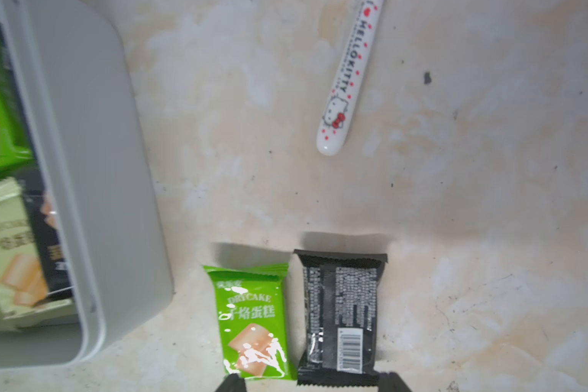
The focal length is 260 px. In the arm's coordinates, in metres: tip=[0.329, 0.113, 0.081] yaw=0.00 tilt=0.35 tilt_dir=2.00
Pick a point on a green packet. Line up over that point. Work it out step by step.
Green packet: pixel (248, 291)
Spot straight below the gripper: (329, 306)
Error right in the image ≈ -0.049 m
Error up in the image ≈ 0.005 m
Image right, in the arm's axes = (cos(yaw), sin(yaw)) = (cos(0.00), sin(0.00)) = (1.000, 0.000)
Image up, in the arm's axes = (-sin(yaw), cos(yaw)) = (0.000, 1.000)
Move = error right × image right + error up × image up = -0.049 × (1.000, 0.000) + 0.005 × (0.000, 1.000) = (-0.049, 0.005) m
New position = tip + move = (0.329, 0.113) + (-0.049, 0.005) = (0.280, 0.118) m
Distance to move = √((-0.049)² + 0.005²) = 0.049 m
Already lined up (within 0.02 m)? 0.049 ≥ 0.02, so no
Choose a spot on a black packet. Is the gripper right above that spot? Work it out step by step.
Black packet: pixel (340, 277)
Spot straight below the gripper: (329, 306)
Error right in the image ≈ 0.006 m
Error up in the image ≈ 0.016 m
Image right, in the arm's axes = (cos(yaw), sin(yaw)) = (cos(0.00), sin(0.00)) = (1.000, 0.000)
Image up, in the arm's axes = (-sin(yaw), cos(yaw)) = (0.000, 1.000)
Move = error right × image right + error up × image up = 0.006 × (1.000, 0.000) + 0.016 × (0.000, 1.000) = (0.006, 0.016) m
New position = tip + move = (0.329, 0.113) + (0.006, 0.016) = (0.335, 0.129) m
Distance to move = √(0.006² + 0.016²) = 0.017 m
Lined up (within 0.02 m)? 0.017 < 0.02, so yes
